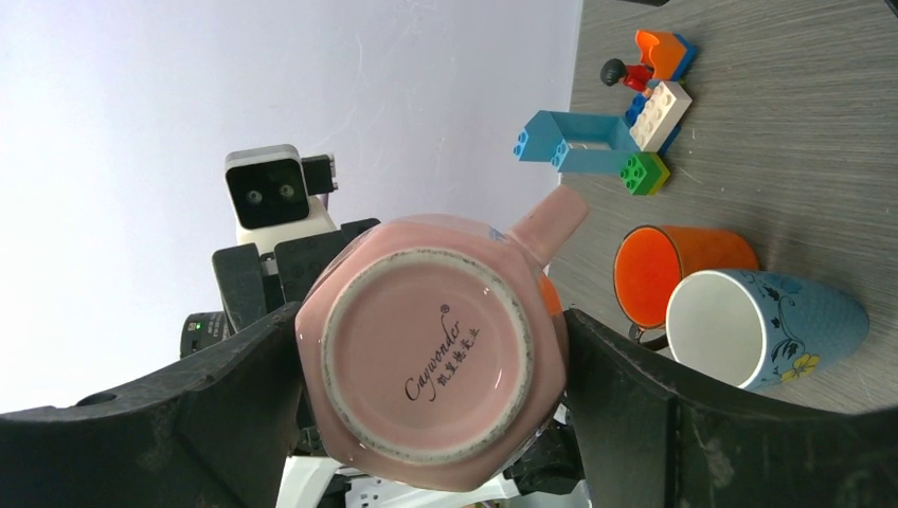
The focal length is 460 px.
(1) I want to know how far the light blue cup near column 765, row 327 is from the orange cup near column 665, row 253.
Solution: 0.118 meters
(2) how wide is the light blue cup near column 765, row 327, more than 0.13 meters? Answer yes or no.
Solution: No
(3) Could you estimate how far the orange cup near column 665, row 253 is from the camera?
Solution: 0.374 meters
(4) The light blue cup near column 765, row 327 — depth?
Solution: 0.265 meters
